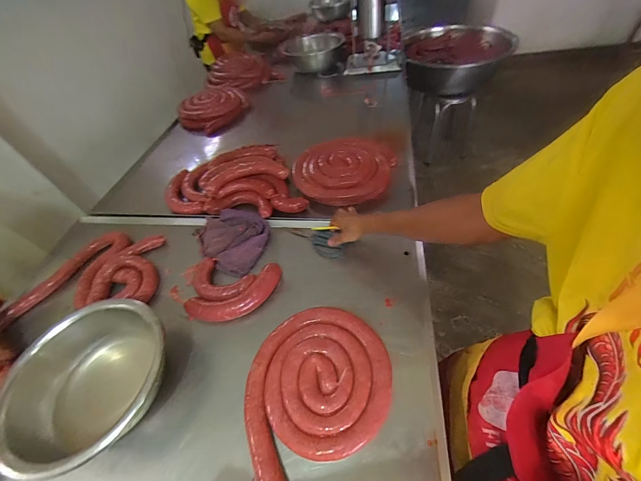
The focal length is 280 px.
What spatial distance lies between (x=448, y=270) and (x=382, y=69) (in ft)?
3.676

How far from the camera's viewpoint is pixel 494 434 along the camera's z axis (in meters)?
0.379

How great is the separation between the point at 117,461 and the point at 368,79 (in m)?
1.568

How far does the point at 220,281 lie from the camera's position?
28.75 inches

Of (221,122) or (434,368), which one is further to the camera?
(221,122)

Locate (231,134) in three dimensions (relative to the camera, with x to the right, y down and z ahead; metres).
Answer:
(-0.394, -0.468, 1.244)

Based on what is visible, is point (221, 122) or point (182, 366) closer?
point (182, 366)

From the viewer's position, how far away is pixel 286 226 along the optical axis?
81.9 cm

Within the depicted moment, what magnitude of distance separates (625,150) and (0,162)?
5.406ft

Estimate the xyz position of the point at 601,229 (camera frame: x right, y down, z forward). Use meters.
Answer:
(0.253, -0.009, 0.253)

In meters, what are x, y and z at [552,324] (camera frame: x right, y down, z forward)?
(0.324, 0.117, 0.392)

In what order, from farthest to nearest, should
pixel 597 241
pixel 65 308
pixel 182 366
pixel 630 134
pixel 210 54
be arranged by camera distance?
pixel 210 54
pixel 65 308
pixel 182 366
pixel 597 241
pixel 630 134

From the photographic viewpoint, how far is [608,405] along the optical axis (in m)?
0.218

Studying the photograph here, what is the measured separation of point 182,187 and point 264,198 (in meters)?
0.314

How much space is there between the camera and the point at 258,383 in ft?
1.742

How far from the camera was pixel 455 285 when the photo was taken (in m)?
1.529

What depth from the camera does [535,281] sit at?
142.8 cm

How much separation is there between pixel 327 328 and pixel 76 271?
70.7cm

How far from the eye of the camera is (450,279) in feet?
5.087

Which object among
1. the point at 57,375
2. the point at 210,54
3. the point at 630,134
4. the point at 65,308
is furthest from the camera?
the point at 210,54

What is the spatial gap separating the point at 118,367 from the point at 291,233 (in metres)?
0.493

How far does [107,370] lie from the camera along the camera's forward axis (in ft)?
1.942

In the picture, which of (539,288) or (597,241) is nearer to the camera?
(597,241)
